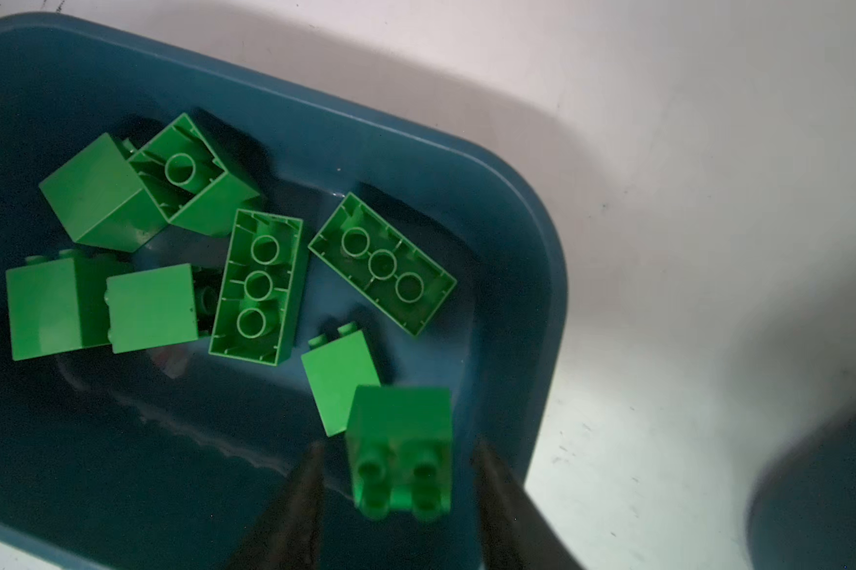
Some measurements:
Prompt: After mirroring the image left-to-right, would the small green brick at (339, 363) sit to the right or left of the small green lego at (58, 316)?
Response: Left.

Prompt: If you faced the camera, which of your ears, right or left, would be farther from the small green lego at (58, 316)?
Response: Left.

